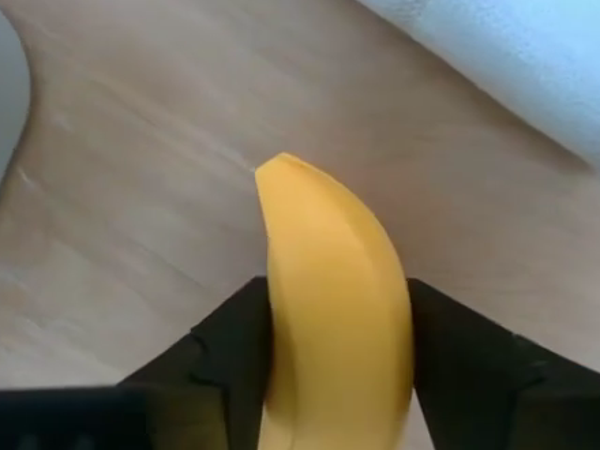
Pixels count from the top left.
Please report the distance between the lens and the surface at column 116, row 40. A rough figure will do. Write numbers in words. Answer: Eleven centimetres.
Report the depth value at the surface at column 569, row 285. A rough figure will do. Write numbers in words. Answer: Eleven centimetres.
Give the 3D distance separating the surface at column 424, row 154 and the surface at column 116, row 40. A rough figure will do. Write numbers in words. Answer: Eight centimetres.
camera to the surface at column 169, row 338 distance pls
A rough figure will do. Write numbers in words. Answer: Twelve centimetres.
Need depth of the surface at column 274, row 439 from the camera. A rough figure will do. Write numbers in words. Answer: Nine centimetres.
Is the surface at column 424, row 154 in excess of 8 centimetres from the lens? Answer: Yes.
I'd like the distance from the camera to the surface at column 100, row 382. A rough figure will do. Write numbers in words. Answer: Thirteen centimetres.
